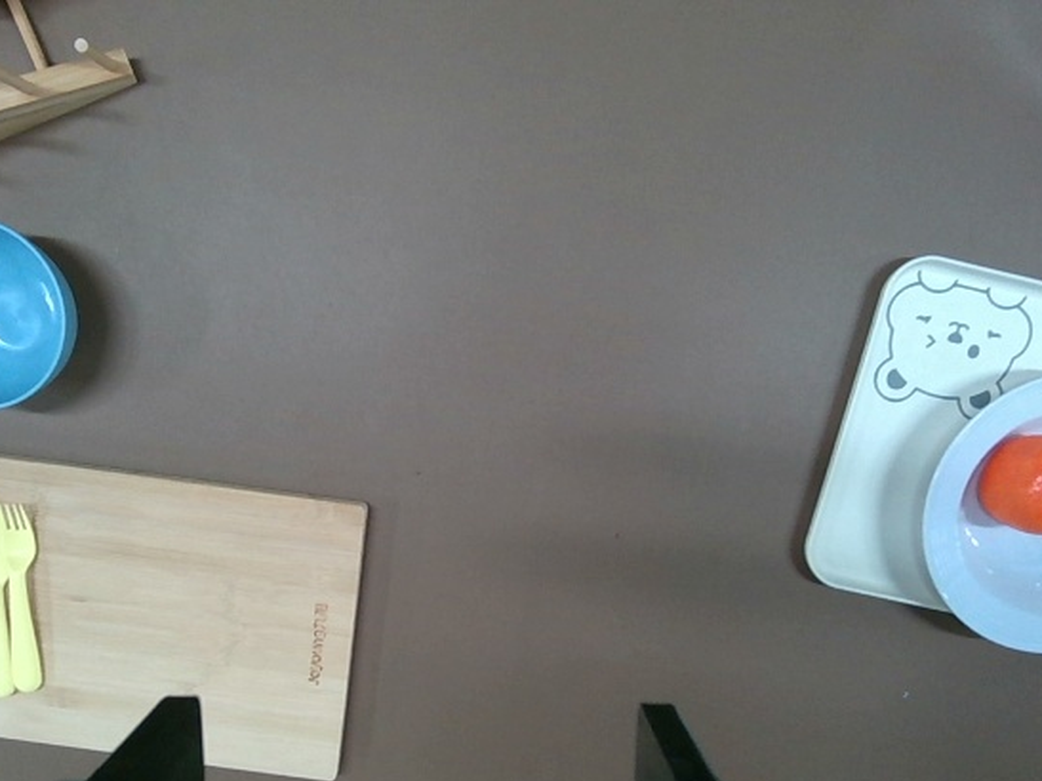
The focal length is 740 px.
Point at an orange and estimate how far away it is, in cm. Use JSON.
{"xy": [1025, 471], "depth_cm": 54.1}
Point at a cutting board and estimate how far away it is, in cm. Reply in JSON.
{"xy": [208, 591], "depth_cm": 59.1}
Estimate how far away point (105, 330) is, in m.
0.572
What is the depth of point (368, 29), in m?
0.538
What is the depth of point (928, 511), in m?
0.582
